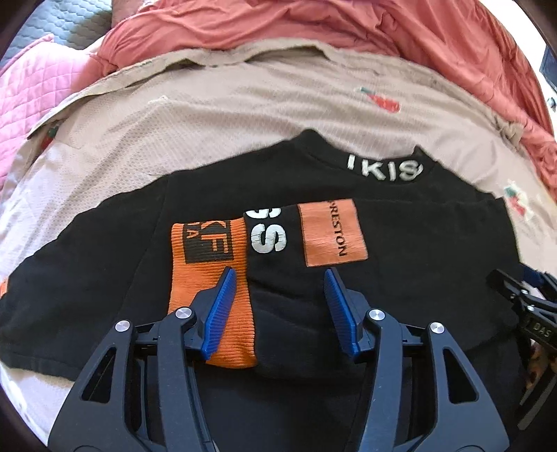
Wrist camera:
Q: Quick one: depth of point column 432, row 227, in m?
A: About 0.146 metres.
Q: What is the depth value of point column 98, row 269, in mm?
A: Roughly 114 millimetres from the viewpoint.
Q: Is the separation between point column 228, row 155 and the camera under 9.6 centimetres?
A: No.
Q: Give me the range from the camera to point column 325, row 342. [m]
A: I'd say 0.100 metres.
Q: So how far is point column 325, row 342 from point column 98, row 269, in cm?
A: It comes to 16.1 centimetres.
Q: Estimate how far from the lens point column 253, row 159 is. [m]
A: Estimated at 0.166 metres.
